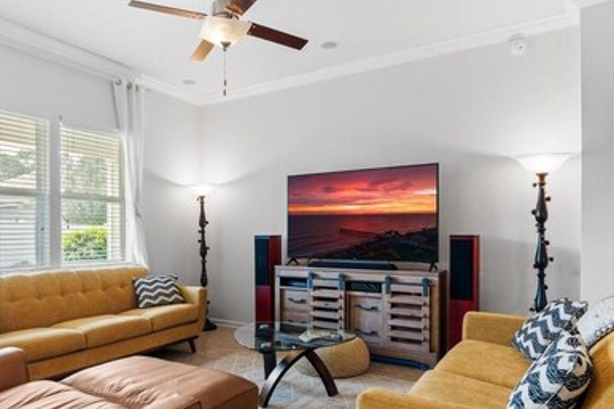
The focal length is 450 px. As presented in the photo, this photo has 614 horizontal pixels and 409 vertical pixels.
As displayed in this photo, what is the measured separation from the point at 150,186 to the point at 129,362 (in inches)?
117

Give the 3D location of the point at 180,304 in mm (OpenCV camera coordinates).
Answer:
(-1238, 975, 4206)

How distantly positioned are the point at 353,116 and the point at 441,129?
90 cm

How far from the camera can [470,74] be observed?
14.6ft

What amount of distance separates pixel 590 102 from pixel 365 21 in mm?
1791

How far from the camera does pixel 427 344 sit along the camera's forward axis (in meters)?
3.95

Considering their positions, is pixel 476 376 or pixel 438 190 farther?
pixel 438 190

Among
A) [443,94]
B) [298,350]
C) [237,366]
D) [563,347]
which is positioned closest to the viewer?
[563,347]

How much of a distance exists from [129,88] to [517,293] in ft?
14.0

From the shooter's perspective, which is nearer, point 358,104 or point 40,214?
point 40,214

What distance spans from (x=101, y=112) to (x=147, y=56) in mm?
748

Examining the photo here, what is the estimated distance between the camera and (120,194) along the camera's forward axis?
471cm

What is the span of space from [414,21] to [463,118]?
3.36 ft

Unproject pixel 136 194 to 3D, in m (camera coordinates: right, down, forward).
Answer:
(-1.86, -0.10, 4.71)

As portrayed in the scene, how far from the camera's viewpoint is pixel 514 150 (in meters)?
4.25

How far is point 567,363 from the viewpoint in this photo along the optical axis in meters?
1.52

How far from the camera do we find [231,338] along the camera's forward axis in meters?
4.77

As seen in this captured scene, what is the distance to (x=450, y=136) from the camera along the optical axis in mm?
4512

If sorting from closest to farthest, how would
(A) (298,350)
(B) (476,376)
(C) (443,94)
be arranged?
1. (B) (476,376)
2. (A) (298,350)
3. (C) (443,94)

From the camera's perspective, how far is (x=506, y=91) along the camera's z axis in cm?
432

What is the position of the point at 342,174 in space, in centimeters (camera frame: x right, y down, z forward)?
(33, -29, 468)

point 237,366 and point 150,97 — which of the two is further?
point 150,97

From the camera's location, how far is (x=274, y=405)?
2912 mm
